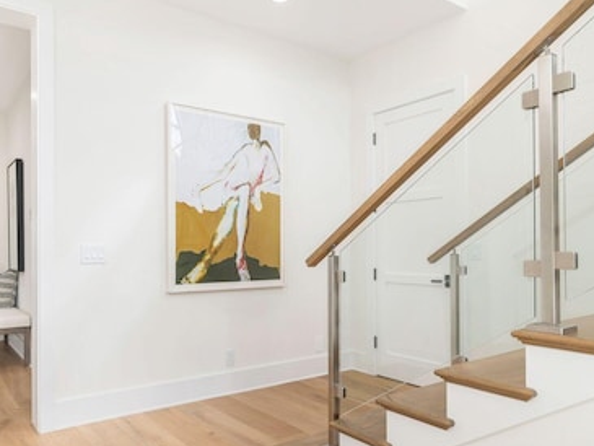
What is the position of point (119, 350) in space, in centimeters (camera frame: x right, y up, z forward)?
(-119, -86, 304)

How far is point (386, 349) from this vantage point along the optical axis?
2141mm

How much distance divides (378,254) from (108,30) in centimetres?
236

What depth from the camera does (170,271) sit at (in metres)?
3.29

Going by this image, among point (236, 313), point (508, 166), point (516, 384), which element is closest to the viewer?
point (516, 384)

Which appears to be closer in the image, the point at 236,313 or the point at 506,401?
the point at 506,401

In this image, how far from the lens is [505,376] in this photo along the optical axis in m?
1.68

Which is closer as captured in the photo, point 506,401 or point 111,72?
point 506,401

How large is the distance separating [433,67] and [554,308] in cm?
277

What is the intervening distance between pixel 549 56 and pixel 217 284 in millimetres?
2536

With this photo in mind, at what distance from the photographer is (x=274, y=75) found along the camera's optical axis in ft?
13.1

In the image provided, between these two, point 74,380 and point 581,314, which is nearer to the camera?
point 581,314

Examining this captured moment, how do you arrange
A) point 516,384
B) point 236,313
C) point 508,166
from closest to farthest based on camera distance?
point 516,384 → point 508,166 → point 236,313

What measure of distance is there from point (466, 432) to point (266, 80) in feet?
10.1

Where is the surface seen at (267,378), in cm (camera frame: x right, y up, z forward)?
(-25, -125, 375)

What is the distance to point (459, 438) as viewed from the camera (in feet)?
5.50

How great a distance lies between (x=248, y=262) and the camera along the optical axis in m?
3.71

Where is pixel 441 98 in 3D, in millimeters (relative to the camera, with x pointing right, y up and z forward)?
(1080, 937, 3860)

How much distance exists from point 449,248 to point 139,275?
201 cm

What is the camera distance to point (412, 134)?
13.3 ft

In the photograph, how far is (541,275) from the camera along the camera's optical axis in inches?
66.0

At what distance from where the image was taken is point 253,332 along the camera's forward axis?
147 inches

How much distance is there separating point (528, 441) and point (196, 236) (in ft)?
8.08
